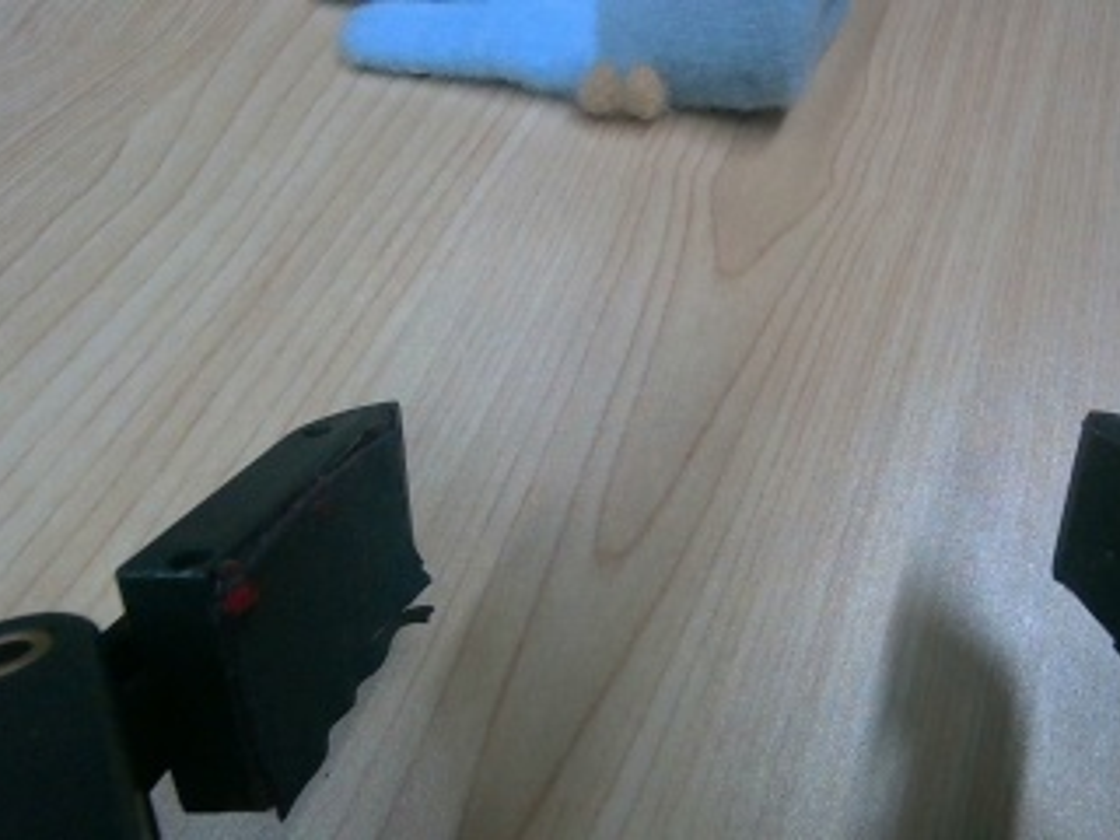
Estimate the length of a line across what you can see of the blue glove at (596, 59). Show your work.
Real span: about 10.3 cm
Endpoints: (348, 59), (817, 59)
Span in the image = 817 - 348 = 469 px
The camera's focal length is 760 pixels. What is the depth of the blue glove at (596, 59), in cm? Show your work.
Depth = focal length * real span / span in the image = 760 * 10.3 / 469 = 16.7 cm
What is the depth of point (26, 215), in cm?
14.8
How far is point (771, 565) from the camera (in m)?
0.11
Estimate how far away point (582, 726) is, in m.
0.10
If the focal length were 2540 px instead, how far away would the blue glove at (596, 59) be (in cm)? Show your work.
Depth = focal length * real span / span in the image = 2540 * 10.3 / 469 = 55.8 cm
